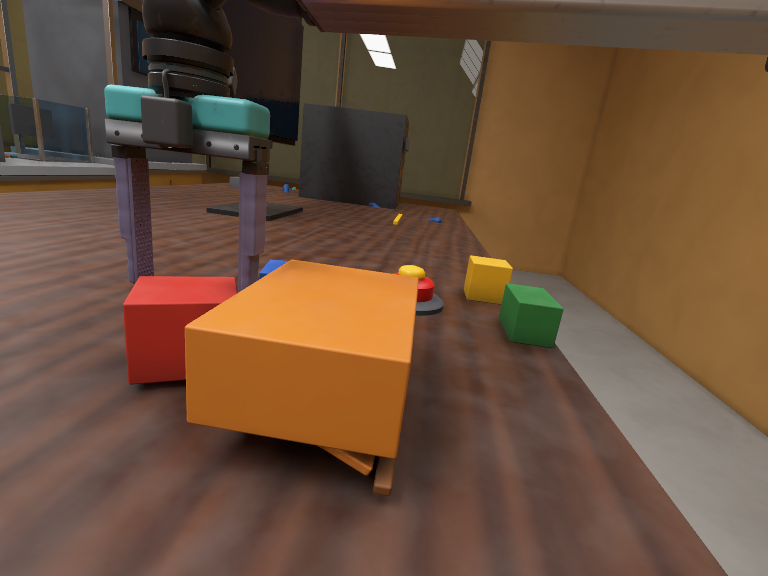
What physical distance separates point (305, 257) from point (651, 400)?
6.687 feet

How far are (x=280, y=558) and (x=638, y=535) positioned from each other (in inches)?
9.03

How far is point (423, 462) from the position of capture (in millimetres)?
307

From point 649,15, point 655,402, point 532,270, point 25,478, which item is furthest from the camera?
point 532,270

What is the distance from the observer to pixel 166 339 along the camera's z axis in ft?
1.131

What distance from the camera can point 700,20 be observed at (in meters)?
0.272

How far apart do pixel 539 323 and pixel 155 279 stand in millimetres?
466

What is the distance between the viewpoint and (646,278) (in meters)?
2.999

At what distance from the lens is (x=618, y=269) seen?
3431 mm

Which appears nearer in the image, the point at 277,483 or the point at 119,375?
the point at 277,483

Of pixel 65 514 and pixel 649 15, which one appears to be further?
pixel 649 15

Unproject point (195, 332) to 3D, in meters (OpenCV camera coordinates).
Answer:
(-0.115, 0.027, 0.245)

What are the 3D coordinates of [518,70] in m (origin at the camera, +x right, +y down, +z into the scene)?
(1.415, -2.289, 4.225)

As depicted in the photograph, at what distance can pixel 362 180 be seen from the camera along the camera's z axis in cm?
220.3

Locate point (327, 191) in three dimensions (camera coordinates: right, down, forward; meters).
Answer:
(-0.315, -0.538, 2.240)

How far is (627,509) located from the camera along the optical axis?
0.286 meters

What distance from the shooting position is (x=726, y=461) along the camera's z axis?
1.634m

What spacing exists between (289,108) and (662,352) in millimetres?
2744

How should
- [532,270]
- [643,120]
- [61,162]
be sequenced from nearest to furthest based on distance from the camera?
[61,162] < [643,120] < [532,270]

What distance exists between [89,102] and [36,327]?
329.4 centimetres

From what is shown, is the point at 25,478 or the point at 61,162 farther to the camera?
the point at 61,162

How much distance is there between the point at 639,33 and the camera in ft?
0.992

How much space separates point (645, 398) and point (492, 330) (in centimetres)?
195.9
